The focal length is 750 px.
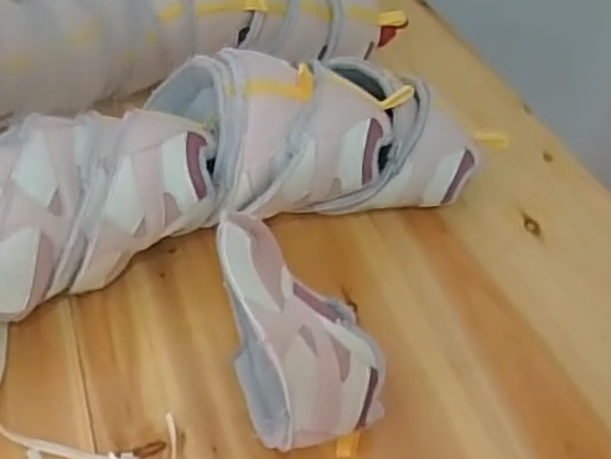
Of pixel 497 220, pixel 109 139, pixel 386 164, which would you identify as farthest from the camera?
pixel 497 220

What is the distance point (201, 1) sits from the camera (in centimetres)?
56.8

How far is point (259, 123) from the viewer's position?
0.456 metres

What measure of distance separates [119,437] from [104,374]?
4.4 cm

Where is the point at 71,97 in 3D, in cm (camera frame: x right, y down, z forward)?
(-18.2, -10.3, 57.4)

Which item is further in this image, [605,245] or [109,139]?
[605,245]

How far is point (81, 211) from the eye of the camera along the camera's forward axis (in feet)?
1.410

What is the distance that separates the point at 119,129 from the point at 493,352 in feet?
0.865

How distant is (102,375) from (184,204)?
113mm

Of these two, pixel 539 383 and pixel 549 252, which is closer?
pixel 539 383

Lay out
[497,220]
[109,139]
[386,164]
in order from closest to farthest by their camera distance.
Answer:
[109,139]
[386,164]
[497,220]

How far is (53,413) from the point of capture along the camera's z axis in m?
0.424

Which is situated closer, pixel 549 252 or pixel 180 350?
pixel 180 350

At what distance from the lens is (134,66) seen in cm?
57.0

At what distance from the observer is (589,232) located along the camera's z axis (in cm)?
53.8

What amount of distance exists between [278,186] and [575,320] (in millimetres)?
205

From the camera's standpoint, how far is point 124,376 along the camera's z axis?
1.457 ft

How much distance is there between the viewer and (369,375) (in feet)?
1.264

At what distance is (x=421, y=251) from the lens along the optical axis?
0.520m

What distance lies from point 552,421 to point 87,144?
31.1 cm

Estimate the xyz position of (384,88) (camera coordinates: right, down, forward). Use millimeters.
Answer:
(54, -96, 513)

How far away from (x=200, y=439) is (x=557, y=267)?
0.264 metres

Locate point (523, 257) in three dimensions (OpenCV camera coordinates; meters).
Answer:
(0.147, 0.019, 0.520)
